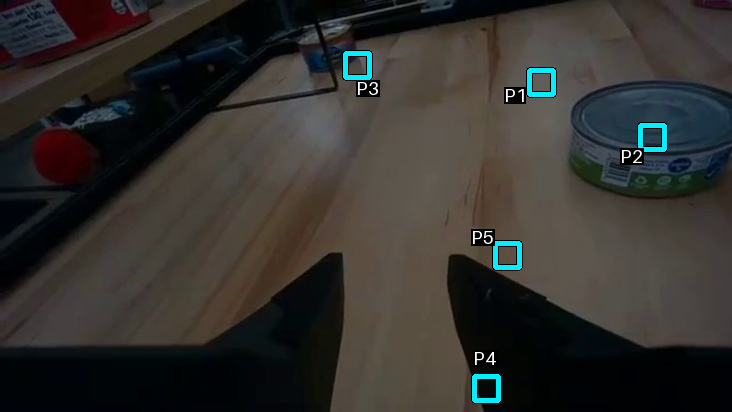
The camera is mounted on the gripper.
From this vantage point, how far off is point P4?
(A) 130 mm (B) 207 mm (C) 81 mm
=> C
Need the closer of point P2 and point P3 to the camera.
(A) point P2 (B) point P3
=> A
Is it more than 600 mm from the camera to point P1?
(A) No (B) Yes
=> A
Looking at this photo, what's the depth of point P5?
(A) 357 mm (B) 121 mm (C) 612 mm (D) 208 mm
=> D
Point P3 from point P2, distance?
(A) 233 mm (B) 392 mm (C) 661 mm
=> B
